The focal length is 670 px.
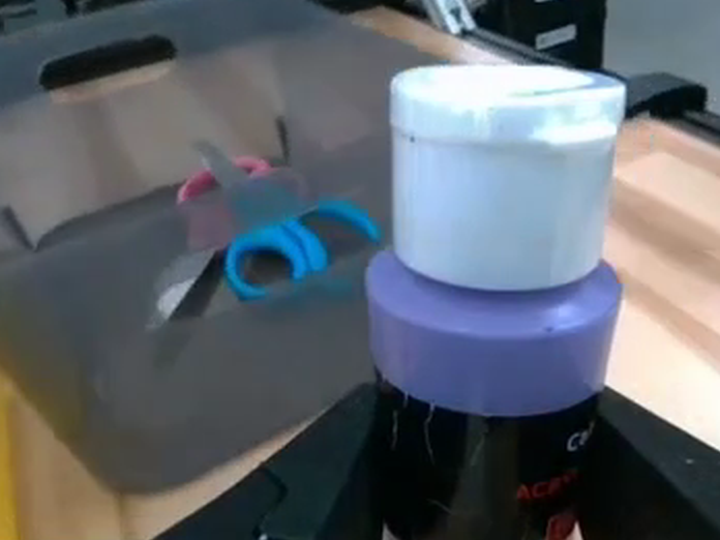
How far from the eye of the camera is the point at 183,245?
143 mm

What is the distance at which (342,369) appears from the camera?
7.46 inches

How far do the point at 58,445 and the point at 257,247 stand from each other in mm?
94

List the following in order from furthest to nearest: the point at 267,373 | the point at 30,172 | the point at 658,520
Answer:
1. the point at 30,172
2. the point at 267,373
3. the point at 658,520

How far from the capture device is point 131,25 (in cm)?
30.1

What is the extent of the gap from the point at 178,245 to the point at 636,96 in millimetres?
270

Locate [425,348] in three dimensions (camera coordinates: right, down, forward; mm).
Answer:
(8, 9, 78)

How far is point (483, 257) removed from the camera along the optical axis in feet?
0.244

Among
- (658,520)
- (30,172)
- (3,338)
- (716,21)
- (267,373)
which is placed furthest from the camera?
(716,21)

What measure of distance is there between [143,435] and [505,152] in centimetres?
13.0

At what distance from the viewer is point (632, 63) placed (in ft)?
7.807

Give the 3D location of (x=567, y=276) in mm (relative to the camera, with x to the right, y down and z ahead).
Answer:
(24, 1, 76)

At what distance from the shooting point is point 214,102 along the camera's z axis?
32.5 centimetres

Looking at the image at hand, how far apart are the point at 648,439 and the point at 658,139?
265mm

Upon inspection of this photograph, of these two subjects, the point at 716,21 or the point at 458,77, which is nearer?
the point at 458,77

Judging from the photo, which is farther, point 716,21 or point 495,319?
point 716,21

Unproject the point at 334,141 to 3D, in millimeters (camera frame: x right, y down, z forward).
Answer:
(-10, -55, 291)

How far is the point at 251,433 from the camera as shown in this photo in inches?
7.30

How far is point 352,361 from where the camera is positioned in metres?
0.190

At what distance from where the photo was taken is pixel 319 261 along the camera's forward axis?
9.55 inches

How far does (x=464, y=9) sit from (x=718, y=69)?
214.0 cm

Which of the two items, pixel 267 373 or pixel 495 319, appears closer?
pixel 495 319
